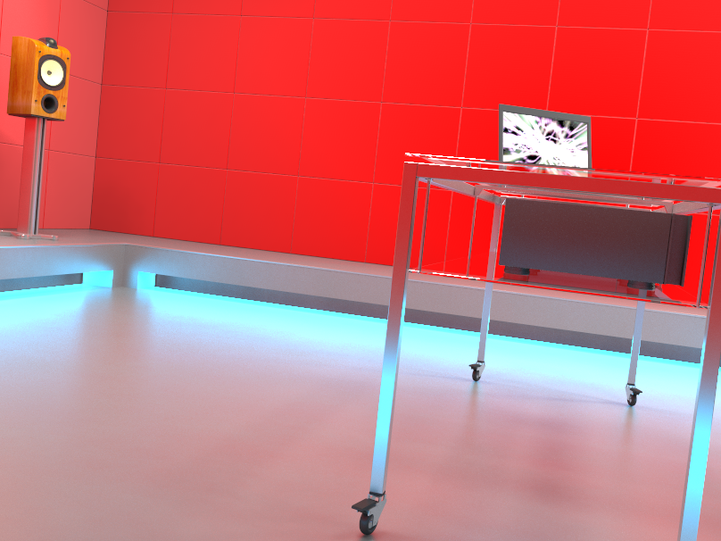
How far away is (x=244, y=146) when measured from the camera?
514 centimetres

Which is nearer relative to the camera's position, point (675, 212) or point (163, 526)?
point (163, 526)

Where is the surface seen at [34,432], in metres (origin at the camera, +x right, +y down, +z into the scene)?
(-0.75, 0.37, 1.81)

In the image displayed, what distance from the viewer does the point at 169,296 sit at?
4315mm

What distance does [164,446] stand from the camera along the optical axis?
1.81 m

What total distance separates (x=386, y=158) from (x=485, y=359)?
6.15 feet

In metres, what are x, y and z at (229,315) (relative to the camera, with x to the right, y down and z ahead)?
(-0.64, 0.22, 3.87)

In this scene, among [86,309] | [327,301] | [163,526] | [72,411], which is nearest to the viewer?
[163,526]

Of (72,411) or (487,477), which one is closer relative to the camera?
(487,477)

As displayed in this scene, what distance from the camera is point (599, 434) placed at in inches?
91.9

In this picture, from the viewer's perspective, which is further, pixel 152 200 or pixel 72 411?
pixel 152 200

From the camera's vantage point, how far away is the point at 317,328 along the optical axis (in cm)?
374

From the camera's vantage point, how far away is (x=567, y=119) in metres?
2.67

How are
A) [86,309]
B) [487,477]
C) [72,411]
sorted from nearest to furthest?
[487,477]
[72,411]
[86,309]

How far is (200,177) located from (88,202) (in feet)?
2.78

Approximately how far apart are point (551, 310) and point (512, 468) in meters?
2.06

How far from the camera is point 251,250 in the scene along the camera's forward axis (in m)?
5.02

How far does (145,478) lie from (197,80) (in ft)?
13.2

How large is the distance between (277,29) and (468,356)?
2.70m

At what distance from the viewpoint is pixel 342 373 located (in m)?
2.80

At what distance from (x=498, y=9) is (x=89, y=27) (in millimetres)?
2669

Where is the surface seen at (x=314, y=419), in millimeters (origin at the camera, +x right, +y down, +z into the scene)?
(-126, 406, 2172)

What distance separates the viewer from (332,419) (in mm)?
2191
